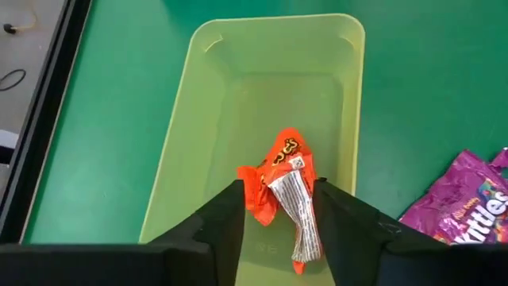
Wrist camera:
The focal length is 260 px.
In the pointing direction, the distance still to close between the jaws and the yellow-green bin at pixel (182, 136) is 0.085 m.
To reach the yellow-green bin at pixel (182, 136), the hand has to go left.
